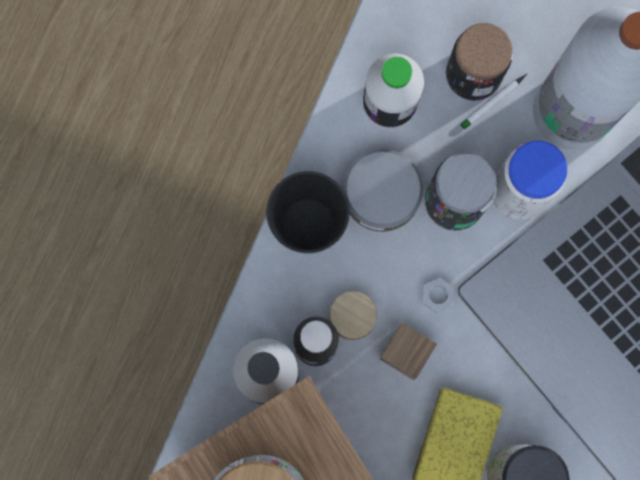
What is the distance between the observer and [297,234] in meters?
1.487

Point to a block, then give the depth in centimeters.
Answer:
(408, 351), 143.2 centimeters

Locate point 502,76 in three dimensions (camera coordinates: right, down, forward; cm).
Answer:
(18.9, -16.9, 143.6)

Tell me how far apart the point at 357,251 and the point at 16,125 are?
92.9cm

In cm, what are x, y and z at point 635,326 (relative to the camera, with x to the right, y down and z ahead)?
(33.4, 9.2, 146.7)

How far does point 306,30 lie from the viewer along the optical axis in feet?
7.391

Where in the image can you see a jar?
(530, 179)

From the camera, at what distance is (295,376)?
4.393ft

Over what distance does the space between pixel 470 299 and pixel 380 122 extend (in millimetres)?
211

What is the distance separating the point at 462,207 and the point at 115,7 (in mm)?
1058

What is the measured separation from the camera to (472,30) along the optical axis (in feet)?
4.665

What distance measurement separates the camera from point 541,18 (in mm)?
1526

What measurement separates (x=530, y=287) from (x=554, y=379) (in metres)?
0.100

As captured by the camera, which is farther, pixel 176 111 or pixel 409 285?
pixel 176 111

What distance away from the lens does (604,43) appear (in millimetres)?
1242

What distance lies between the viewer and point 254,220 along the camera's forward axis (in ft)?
7.246

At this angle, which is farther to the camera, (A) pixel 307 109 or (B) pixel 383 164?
(A) pixel 307 109

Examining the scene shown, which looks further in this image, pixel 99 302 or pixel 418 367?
pixel 99 302

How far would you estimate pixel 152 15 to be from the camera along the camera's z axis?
88.76 inches
